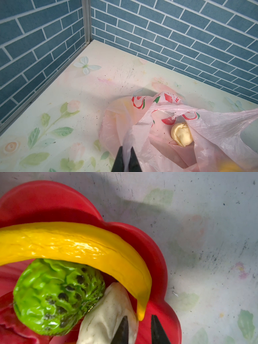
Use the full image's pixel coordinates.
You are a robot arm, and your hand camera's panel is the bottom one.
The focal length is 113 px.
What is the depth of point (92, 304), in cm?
10.7
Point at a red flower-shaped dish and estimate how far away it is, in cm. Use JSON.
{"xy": [45, 197], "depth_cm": 9.4}
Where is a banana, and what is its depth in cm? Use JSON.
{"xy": [62, 244], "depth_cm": 8.0}
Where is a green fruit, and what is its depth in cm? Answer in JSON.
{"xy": [56, 299], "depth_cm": 8.4}
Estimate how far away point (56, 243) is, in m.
0.079
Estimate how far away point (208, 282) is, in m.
0.167
